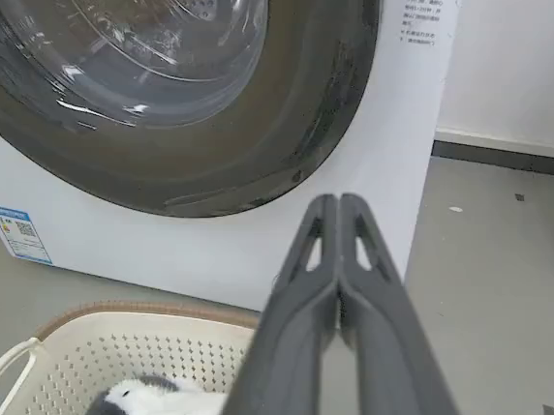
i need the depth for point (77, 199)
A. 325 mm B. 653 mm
B
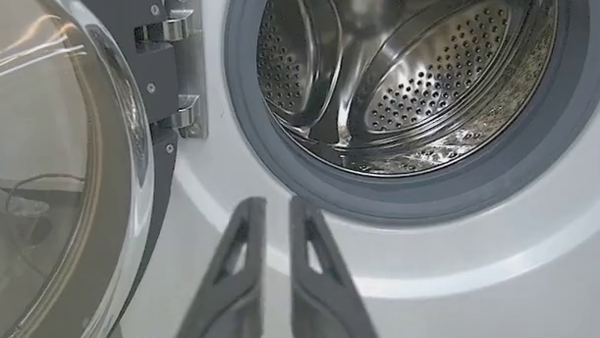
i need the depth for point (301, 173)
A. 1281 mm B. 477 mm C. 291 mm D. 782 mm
B
